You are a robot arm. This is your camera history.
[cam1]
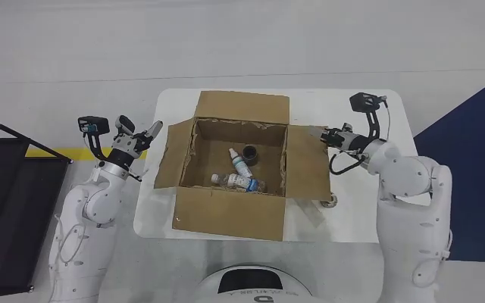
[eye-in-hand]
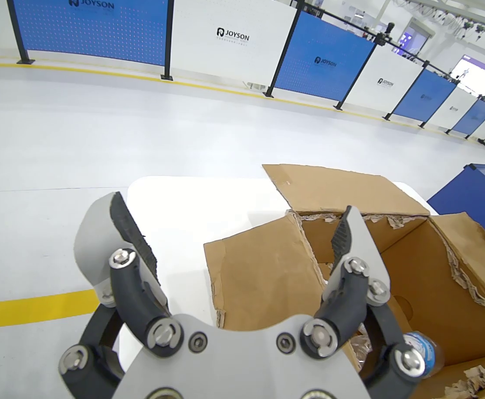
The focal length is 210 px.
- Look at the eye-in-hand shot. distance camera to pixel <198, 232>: 0.39 m
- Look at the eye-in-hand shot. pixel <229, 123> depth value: 2.14 m
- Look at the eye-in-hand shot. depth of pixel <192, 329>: 0.08 m
